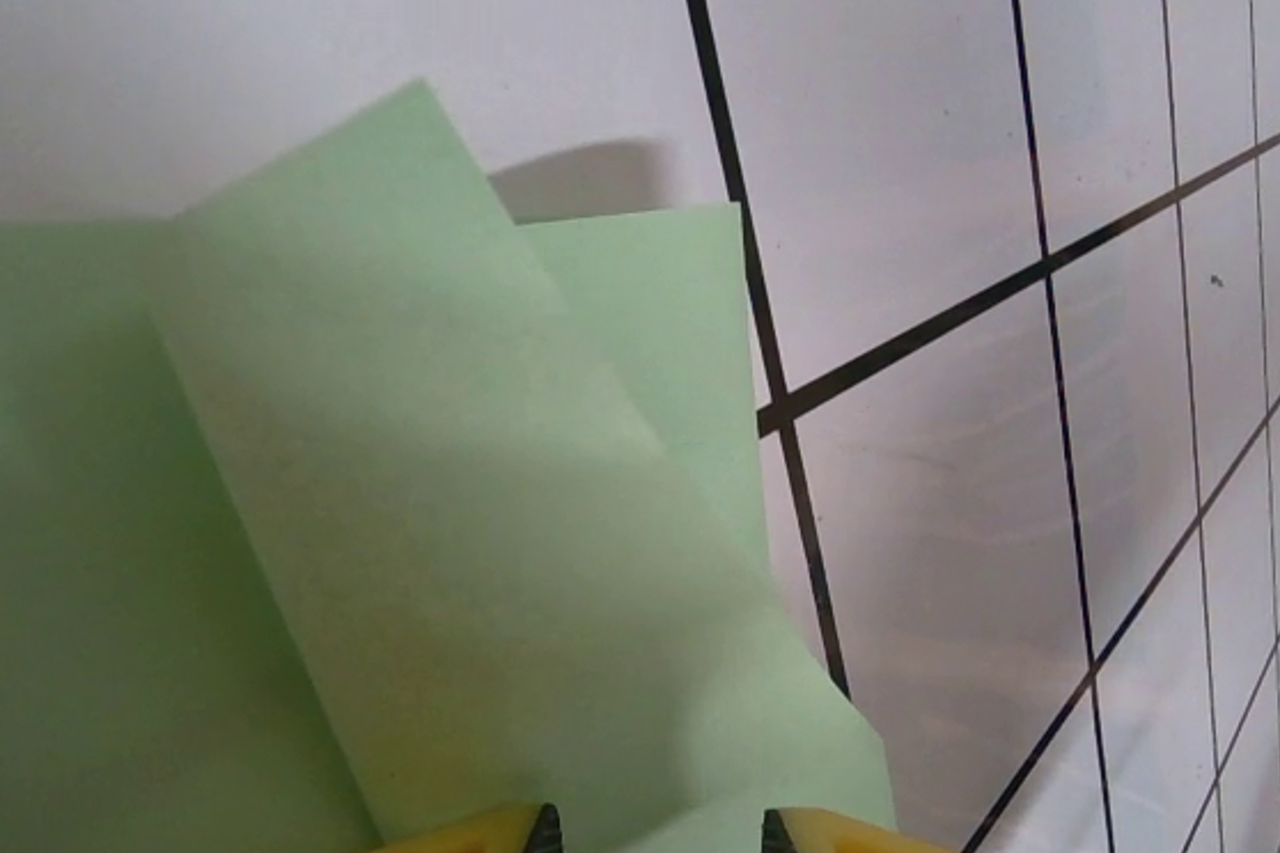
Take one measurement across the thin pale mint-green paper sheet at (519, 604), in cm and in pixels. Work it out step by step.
Actual span ≈ 4.5 cm
Edge pixels: (336, 732), (690, 486)
Apparent span = sqrt((690 - 336)^2 + (732 - 486)^2) = 431 px
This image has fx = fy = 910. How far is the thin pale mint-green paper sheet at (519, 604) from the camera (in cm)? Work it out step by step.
Distance from the camera = focal length * actual span / apparent span = 910 * 4.5 / 431 = 9.5 cm
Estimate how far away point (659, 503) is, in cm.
10.1
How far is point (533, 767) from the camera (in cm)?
9.5
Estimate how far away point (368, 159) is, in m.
0.081
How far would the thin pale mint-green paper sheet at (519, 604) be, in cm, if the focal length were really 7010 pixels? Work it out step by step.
Distance from the camera = focal length * actual span / apparent span = 7010 * 4.5 / 431 = 73.2 cm
